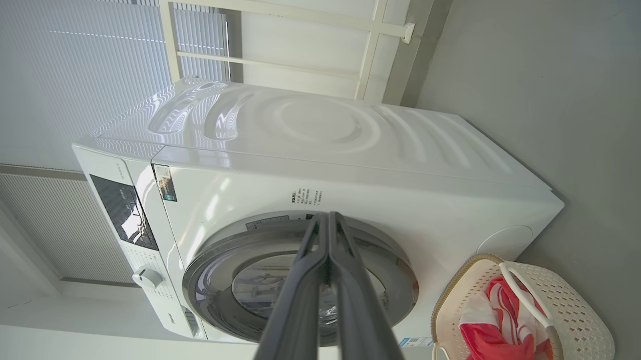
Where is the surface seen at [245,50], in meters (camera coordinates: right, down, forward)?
(-0.363, -0.729, 1.181)

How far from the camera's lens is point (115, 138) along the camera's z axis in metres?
0.405

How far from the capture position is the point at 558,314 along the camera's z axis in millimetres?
337

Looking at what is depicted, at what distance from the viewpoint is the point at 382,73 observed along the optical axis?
126.7 cm

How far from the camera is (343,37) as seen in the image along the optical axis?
1.137 m

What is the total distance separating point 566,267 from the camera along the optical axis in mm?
441

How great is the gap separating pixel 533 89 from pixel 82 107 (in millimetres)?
1931

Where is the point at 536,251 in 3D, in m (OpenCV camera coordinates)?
(0.453, 0.106, 0.502)

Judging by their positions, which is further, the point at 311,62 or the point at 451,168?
the point at 311,62

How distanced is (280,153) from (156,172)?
19.6 cm

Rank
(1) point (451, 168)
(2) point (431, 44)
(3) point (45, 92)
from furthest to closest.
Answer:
1. (3) point (45, 92)
2. (2) point (431, 44)
3. (1) point (451, 168)

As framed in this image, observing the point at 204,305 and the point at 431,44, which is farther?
the point at 431,44

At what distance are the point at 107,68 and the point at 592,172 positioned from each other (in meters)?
1.836

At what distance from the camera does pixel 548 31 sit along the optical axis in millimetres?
504

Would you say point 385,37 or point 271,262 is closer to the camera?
point 271,262

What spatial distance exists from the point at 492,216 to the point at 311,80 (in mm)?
1100

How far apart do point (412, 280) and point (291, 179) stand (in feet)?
1.007

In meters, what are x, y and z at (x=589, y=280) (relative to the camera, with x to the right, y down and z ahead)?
(0.464, 0.137, 0.399)

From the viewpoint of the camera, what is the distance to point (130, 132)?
0.425 meters

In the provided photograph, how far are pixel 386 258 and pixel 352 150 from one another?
0.715ft

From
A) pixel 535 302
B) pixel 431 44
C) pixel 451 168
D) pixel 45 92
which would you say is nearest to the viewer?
pixel 535 302

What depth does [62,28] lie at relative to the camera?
1056 millimetres

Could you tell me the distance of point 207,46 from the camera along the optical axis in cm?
115.9
